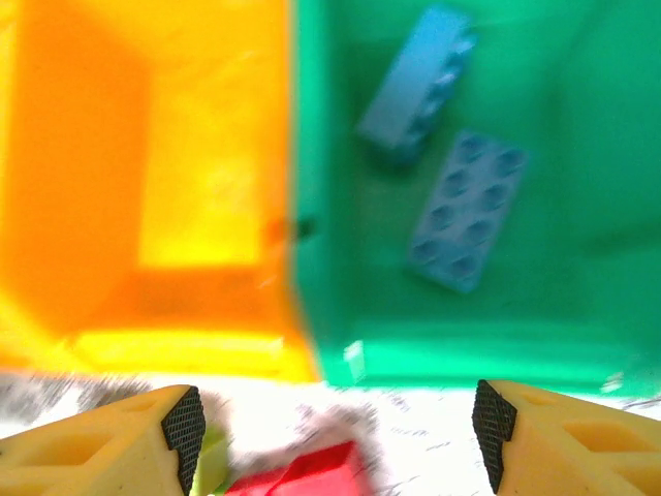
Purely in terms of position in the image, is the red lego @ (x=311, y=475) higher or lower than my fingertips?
Lower.

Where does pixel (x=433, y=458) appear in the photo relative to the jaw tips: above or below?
Below.

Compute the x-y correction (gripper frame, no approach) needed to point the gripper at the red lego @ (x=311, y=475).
Left: 10 millimeters and down: 80 millimeters.

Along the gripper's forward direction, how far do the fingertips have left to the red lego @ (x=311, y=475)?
Approx. 38 millimeters.

